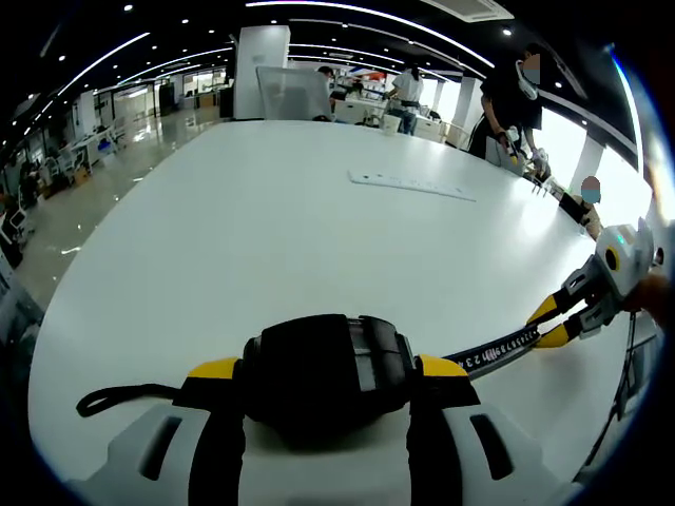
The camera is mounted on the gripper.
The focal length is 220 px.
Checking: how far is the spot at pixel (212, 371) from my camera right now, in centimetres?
8.1 centimetres
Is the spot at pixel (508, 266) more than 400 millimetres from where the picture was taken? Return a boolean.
false
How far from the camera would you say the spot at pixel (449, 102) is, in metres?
4.418 metres
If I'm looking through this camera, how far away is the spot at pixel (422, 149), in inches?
27.7 inches
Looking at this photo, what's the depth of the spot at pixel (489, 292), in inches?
8.8 inches
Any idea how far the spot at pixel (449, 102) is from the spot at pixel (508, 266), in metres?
6.650 metres
